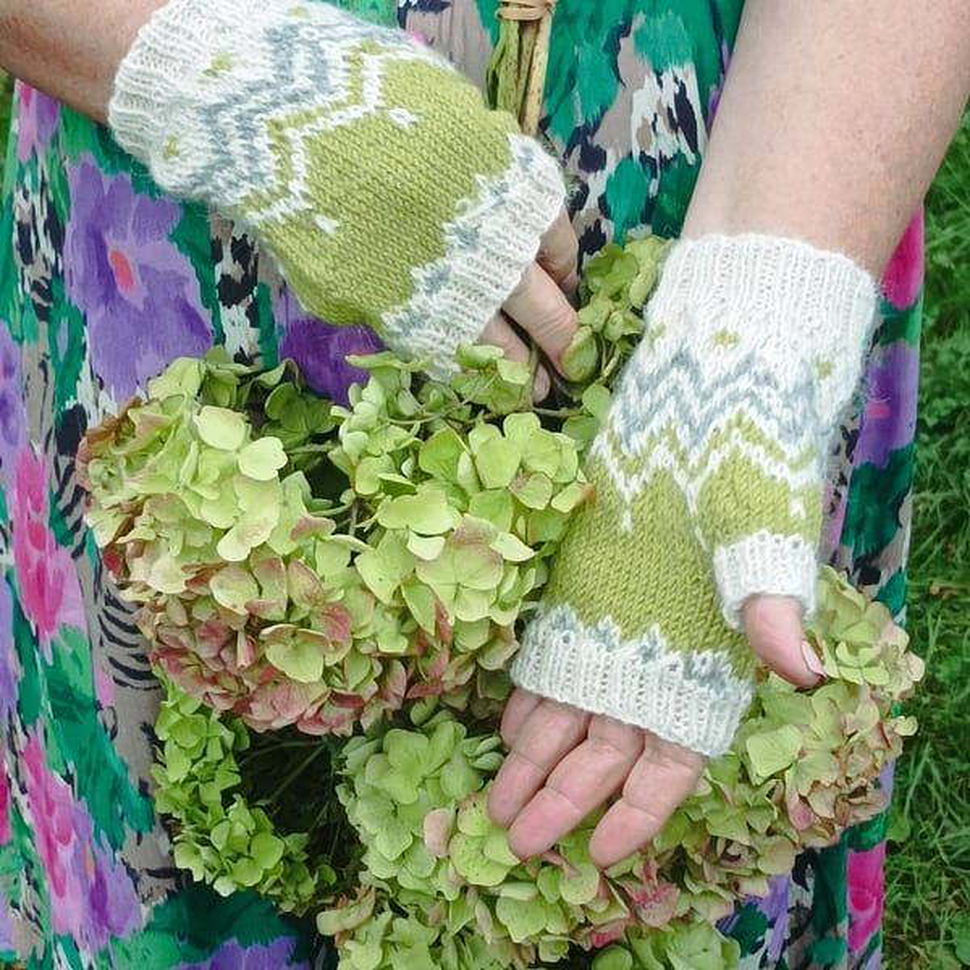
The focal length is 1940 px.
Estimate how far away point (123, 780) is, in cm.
84.0
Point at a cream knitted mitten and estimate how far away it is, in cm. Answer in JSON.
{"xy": [702, 489], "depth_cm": 67.0}
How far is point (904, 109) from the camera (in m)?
0.707
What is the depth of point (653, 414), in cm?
68.7
